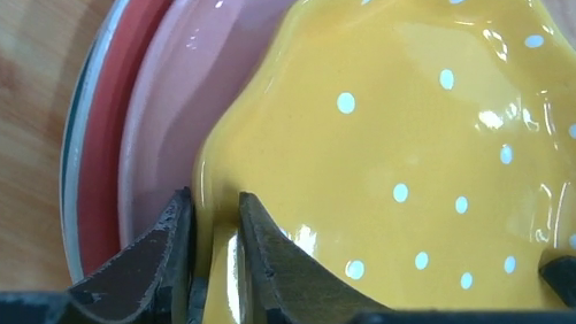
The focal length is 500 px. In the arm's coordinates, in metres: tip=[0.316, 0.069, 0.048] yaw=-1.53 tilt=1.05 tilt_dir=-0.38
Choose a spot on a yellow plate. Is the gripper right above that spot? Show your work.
Yellow plate: pixel (407, 133)
Where the gripper would land: (217, 201)
Gap right in the picture ~ 0.074 m
Gap up in the picture ~ 0.023 m
Picture right, in the arm's axes = (cos(yaw), sin(yaw)) = (cos(-1.53), sin(-1.53)) = (0.041, -0.999)
Picture up, in the arm's axes = (-sin(yaw), cos(yaw)) = (0.999, 0.041)
Move = gap right * picture right + gap up * picture up = 0.074 * (0.041, -0.999) + 0.023 * (0.999, 0.041) = (0.026, -0.073) m
Target = tip + move = (0.316, 0.069) + (0.026, -0.073) = (0.342, -0.004) m
Distance to move = sqrt(0.026**2 + (-0.073)**2) = 0.077 m
Lined up (within 0.02 m)? 0.077 >= 0.02, so no
